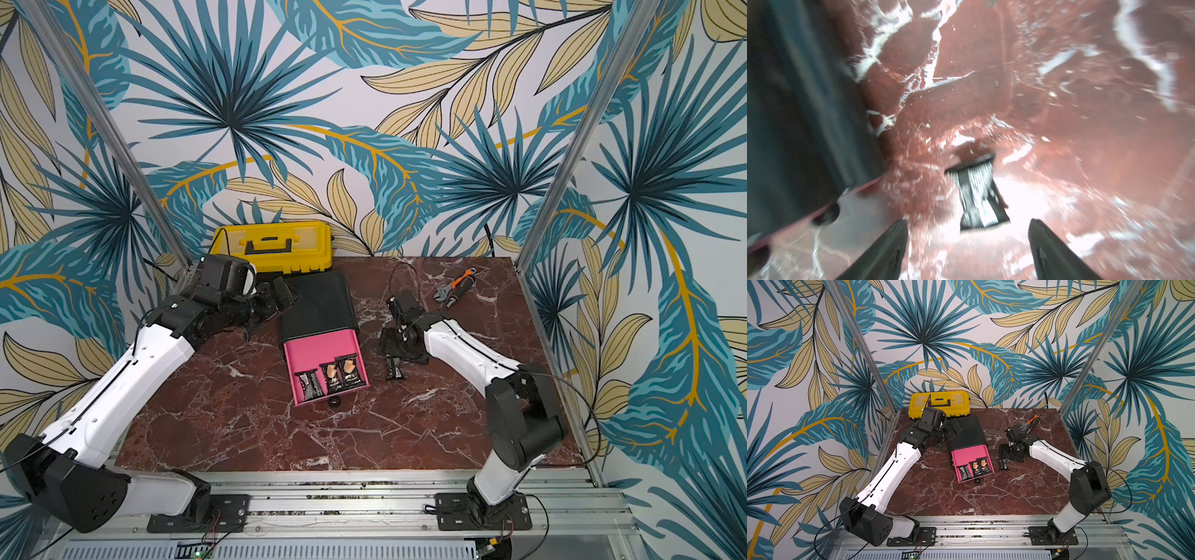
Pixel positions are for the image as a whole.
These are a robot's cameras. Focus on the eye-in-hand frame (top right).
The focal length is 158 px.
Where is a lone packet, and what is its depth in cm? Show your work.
Pixel: (976, 196)
Endpoints: (969, 161), (987, 228)
Span in the image = sqrt((987 - 969)^2 + (228 - 161)^2) = 69 px
Actual span ≈ 6.3 cm
Distance = focal length * actual span / span in the image = 158 * 6.3 / 69 = 14.4 cm
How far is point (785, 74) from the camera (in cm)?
12.3
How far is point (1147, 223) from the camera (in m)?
0.15
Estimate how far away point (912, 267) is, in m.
0.21
